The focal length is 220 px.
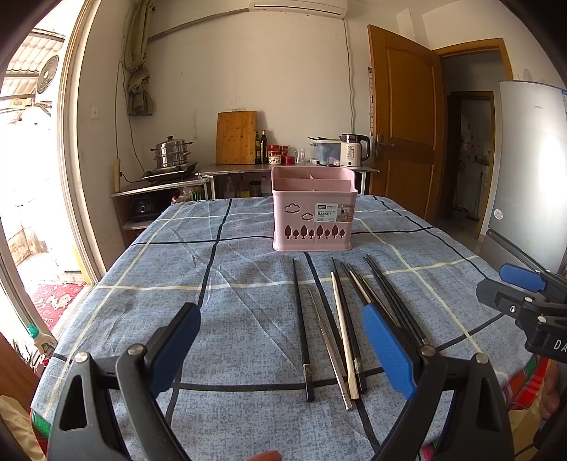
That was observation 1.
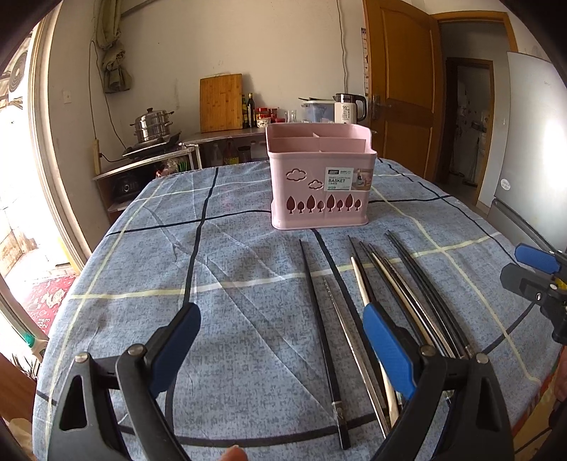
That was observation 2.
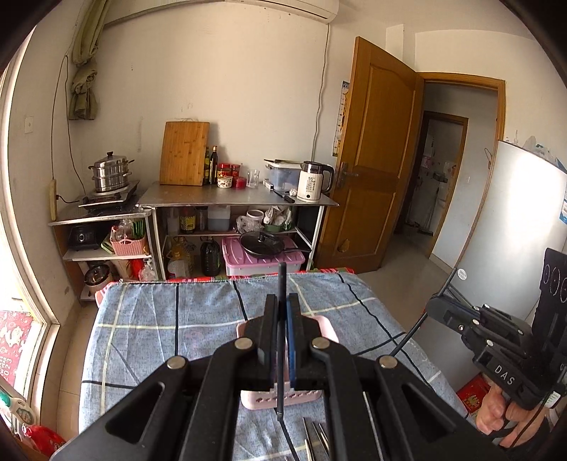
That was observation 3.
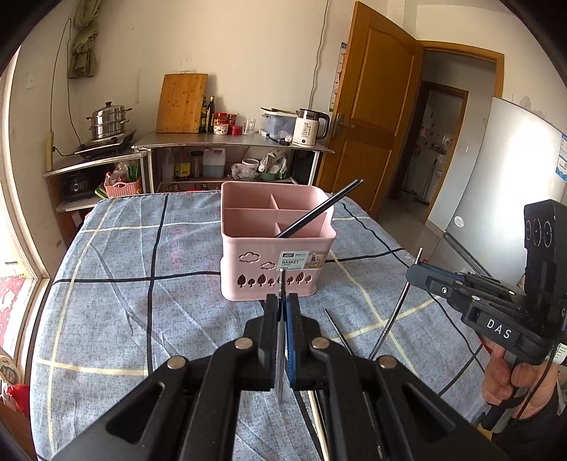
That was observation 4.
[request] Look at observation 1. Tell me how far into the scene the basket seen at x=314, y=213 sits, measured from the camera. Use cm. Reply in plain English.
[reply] The z-distance from the camera to the basket seen at x=314, y=213 is 36.3 centimetres.
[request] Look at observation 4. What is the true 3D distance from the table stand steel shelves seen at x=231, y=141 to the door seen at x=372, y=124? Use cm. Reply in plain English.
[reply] The distance of the table stand steel shelves seen at x=231, y=141 from the door seen at x=372, y=124 is about 105.7 centimetres.
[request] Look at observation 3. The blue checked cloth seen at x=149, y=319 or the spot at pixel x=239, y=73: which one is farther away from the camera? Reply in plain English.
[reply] Given the blue checked cloth seen at x=149, y=319 and the spot at pixel x=239, y=73, the farther one from the lens is the spot at pixel x=239, y=73.
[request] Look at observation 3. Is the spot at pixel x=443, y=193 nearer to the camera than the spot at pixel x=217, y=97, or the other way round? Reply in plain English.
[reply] Between the spot at pixel x=443, y=193 and the spot at pixel x=217, y=97, the nearer to the camera turns out to be the spot at pixel x=217, y=97.
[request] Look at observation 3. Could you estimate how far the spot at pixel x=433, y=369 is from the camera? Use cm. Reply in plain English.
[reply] From the look of it, the spot at pixel x=433, y=369 is 36.5 centimetres from the camera.
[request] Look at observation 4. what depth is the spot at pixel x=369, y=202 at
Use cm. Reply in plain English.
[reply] In camera coordinates, the spot at pixel x=369, y=202 has a depth of 186.3 centimetres.
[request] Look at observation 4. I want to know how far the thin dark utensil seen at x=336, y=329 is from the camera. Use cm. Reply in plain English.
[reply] The camera is separated from the thin dark utensil seen at x=336, y=329 by 28.4 centimetres.
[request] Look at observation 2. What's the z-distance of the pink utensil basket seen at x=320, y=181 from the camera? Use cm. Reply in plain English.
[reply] Measured from the camera, the pink utensil basket seen at x=320, y=181 is 27.4 centimetres away.
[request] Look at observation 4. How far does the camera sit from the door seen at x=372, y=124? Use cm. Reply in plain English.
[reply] The door seen at x=372, y=124 appears at a camera distance of 136.1 centimetres.
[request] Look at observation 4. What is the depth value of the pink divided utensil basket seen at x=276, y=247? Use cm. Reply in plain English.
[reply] The distance between the lens and the pink divided utensil basket seen at x=276, y=247 is 26.3 centimetres.
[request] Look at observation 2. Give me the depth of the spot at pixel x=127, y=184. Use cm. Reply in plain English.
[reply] The spot at pixel x=127, y=184 lies at roughly 116.5 centimetres from the camera.
